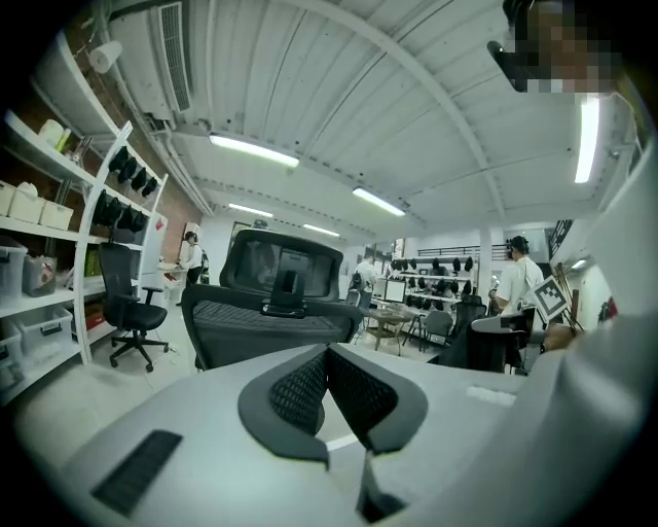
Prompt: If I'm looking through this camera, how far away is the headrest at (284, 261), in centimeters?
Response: Looks like 32.2 centimeters.

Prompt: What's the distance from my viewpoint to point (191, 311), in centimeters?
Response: It's roughly 31.0 centimeters from the lens.

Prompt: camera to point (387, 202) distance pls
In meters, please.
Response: Its depth is about 2.616 meters.

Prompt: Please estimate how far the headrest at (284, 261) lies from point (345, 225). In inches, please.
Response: Roughly 195.1 inches in a straight line.

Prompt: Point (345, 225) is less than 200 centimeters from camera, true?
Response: no

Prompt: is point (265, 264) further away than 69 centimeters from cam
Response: no

